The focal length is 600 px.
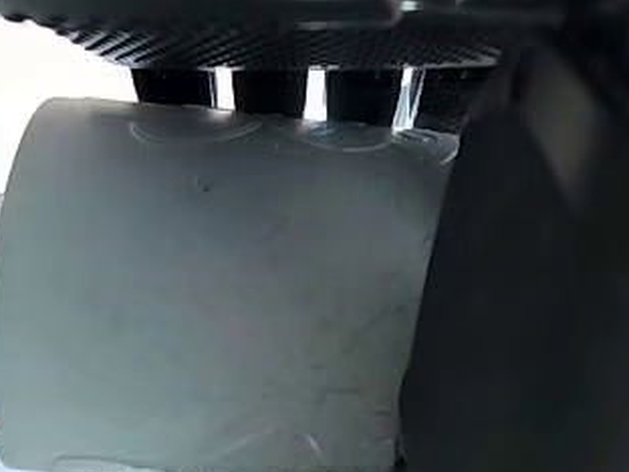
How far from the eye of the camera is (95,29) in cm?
6.5

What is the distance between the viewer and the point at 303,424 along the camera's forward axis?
3.15 inches

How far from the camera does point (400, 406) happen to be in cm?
7.1

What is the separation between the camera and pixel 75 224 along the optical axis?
0.270ft

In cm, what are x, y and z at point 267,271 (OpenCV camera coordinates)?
(-0.6, 0.5, 8.1)

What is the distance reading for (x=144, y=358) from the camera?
3.14 inches

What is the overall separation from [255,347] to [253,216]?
0.018 m

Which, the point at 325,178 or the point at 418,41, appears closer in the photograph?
the point at 418,41

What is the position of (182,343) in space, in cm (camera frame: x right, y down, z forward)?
(-1.8, 1.4, 8.0)

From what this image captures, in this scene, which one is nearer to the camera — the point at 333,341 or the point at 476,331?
the point at 476,331

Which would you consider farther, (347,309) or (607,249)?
(347,309)

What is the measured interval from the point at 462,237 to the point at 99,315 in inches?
1.92

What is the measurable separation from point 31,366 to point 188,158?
0.036 m

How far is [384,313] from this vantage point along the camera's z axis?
0.261ft

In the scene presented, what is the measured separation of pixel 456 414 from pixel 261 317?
0.029 m

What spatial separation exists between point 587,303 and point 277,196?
4.6cm

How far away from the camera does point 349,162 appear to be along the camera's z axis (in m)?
0.088

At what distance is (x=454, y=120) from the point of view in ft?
0.351

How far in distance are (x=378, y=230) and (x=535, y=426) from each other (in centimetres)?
3.5

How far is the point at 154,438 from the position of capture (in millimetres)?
81

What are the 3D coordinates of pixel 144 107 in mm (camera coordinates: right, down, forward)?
(-27, -20, 93)
